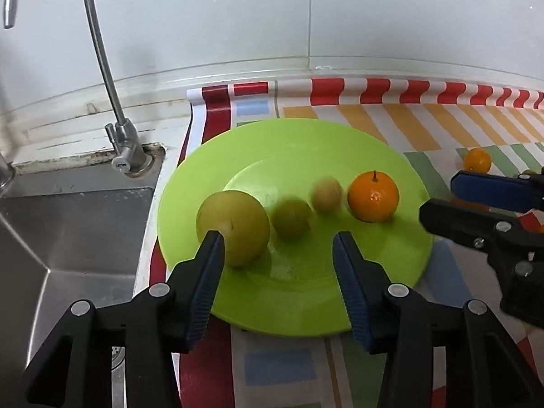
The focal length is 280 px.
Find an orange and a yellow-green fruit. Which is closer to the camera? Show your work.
Orange: pixel (373, 197), depth ≈ 19.4 cm
Yellow-green fruit: pixel (232, 213), depth ≈ 16.5 cm
Compare the depths: 16.5 < 19.4
Closer: yellow-green fruit
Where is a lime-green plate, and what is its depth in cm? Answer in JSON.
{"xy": [287, 291], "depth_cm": 16.6}
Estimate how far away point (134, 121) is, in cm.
34.3
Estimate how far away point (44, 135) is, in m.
0.33
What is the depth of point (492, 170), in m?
0.26
